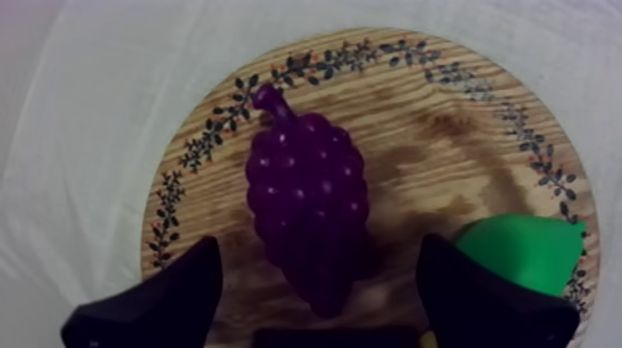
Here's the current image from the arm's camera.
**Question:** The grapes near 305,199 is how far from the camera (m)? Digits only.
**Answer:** 0.180

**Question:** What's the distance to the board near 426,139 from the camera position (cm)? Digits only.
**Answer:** 22.0

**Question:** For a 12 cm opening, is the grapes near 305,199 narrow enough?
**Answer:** Yes.

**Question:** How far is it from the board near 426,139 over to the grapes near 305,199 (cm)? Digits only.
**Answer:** 9.3

